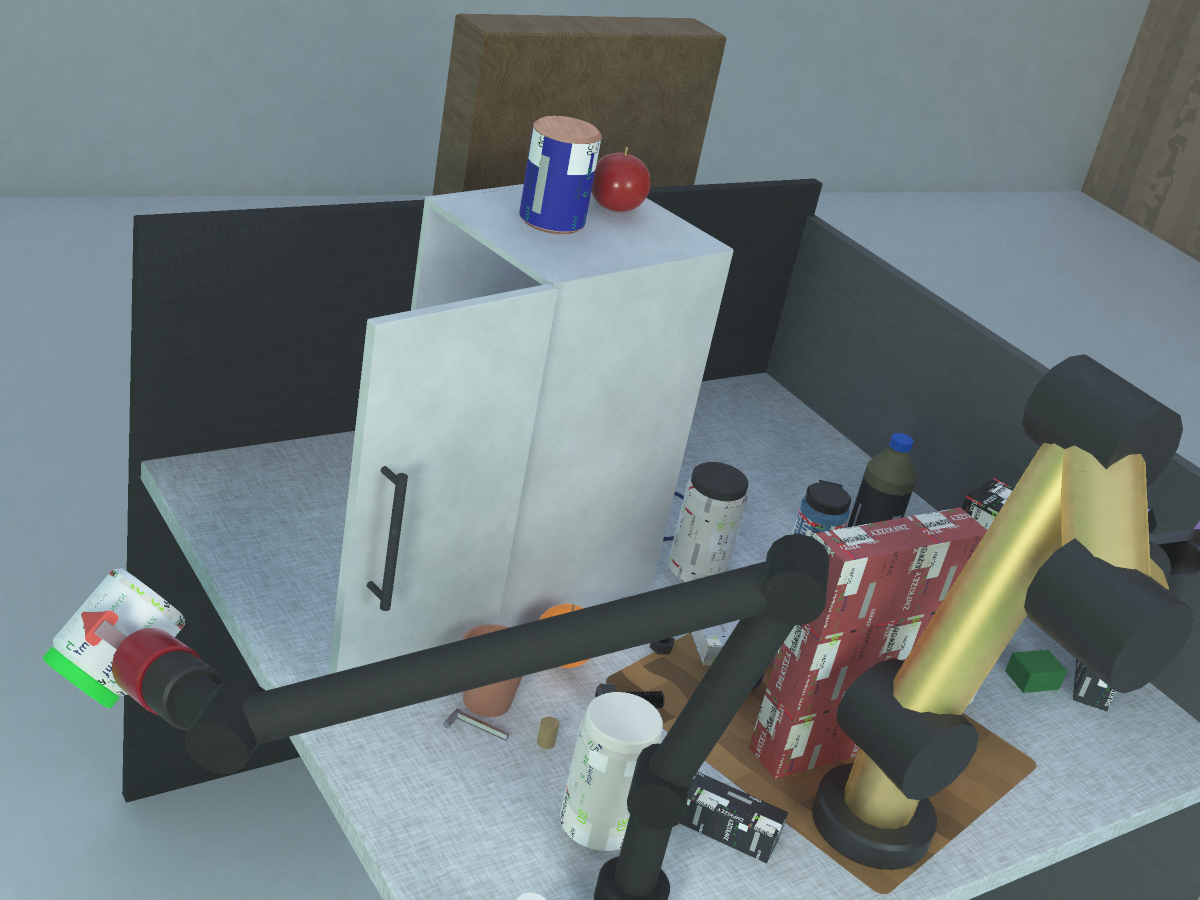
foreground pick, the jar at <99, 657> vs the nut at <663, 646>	the jar
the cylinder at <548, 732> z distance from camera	1.59 meters
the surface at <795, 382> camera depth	2.42 meters
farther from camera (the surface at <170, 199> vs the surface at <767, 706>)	the surface at <170, 199>
